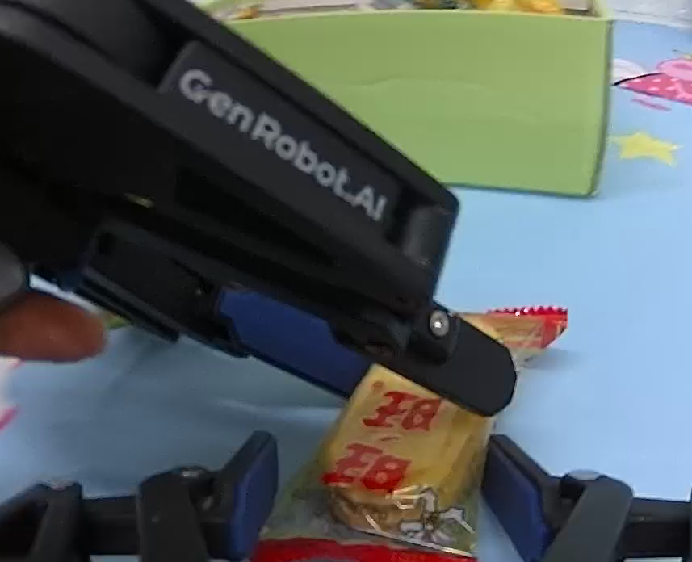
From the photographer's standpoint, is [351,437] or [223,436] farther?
[223,436]

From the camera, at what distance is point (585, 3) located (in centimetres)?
35.5

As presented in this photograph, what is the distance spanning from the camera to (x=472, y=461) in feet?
0.415

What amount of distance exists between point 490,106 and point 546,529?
0.222 m

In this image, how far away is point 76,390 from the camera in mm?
216

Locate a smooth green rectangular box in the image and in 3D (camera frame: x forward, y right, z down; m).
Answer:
(477, 102), at (0.273, 0.062, -0.085)

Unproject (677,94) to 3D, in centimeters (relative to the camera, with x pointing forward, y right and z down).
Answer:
(41.7, 26.5, -15.4)

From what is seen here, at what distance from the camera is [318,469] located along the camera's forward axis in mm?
131

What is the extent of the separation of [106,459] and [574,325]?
0.176 m

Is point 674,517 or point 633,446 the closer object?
point 674,517

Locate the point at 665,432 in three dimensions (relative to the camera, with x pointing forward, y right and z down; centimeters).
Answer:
(16.8, 10.2, 4.8)

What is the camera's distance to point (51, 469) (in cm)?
18.4

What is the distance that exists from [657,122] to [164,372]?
353 millimetres

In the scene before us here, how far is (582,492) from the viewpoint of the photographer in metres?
0.092

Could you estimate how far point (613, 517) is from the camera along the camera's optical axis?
78mm

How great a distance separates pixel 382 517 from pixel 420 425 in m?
0.024

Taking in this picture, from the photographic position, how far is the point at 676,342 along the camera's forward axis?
199 mm

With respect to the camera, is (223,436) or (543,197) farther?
(543,197)
